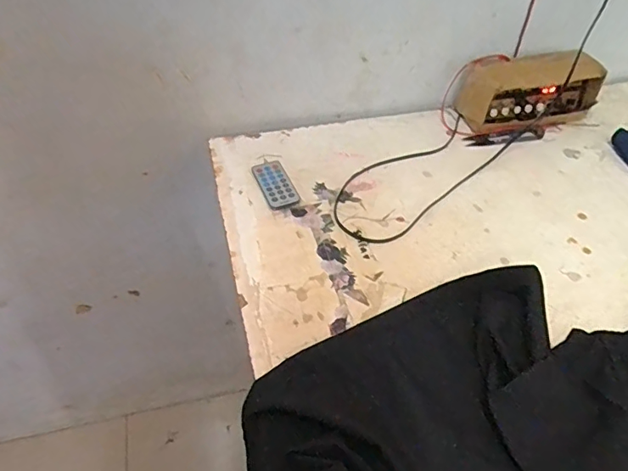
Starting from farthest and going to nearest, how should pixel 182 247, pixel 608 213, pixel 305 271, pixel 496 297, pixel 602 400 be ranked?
pixel 182 247, pixel 608 213, pixel 305 271, pixel 496 297, pixel 602 400

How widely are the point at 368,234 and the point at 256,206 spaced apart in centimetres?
14.1

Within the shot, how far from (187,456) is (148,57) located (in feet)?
2.924

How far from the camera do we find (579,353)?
1.466 feet

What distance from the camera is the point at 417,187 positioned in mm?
619

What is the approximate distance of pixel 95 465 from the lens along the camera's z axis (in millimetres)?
1084

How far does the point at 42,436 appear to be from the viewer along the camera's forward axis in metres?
1.110

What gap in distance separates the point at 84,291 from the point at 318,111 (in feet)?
1.670

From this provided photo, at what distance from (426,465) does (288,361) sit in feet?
0.485

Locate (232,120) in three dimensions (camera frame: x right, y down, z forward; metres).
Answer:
(-0.114, -0.161, 0.677)

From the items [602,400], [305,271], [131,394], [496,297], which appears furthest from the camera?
[131,394]

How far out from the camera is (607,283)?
526mm

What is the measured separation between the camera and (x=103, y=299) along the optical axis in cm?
85.5

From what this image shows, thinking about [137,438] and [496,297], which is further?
[137,438]

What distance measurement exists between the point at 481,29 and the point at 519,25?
0.183 ft

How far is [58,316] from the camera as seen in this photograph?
0.856 meters

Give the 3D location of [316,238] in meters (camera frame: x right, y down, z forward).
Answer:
(0.003, 0.003, 0.563)

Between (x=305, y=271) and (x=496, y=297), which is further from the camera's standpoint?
(x=305, y=271)

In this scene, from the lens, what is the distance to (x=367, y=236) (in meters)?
0.566

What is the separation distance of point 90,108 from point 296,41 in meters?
0.281

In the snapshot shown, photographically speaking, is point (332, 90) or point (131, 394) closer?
point (332, 90)

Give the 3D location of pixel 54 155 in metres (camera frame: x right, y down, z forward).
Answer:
(-0.364, -0.112, 0.674)

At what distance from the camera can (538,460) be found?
14.54 inches
